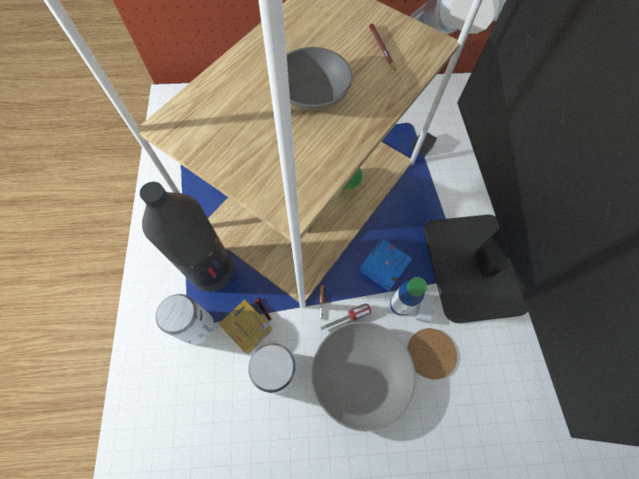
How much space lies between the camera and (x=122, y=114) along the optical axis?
470mm

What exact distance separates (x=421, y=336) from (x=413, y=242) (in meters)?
0.20

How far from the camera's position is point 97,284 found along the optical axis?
1.40m

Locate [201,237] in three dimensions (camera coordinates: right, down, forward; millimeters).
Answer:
(-174, -3, 559)

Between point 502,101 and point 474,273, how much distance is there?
0.33 meters

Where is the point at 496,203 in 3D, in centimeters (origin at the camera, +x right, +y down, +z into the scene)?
(30.6, -6.3, 65.4)

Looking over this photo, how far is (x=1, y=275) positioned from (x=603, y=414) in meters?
1.81

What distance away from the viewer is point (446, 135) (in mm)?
907

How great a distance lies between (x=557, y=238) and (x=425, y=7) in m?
0.51

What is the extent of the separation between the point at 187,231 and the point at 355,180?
1.256 ft

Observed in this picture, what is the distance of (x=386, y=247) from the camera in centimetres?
74.7

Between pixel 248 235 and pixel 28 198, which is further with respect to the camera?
pixel 28 198

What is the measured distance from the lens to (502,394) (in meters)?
0.68

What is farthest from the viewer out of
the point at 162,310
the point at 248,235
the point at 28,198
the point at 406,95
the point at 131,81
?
the point at 131,81

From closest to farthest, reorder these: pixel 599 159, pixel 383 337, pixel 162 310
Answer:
pixel 599 159 < pixel 162 310 < pixel 383 337

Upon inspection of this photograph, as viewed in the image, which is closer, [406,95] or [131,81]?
[406,95]

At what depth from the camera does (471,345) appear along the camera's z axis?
28.04 inches

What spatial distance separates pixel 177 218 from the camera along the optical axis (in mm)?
511

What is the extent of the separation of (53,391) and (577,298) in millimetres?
1504

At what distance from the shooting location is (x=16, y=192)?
1.55m

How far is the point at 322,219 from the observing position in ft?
2.62

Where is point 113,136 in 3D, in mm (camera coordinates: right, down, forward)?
(-913, -454, 1672)
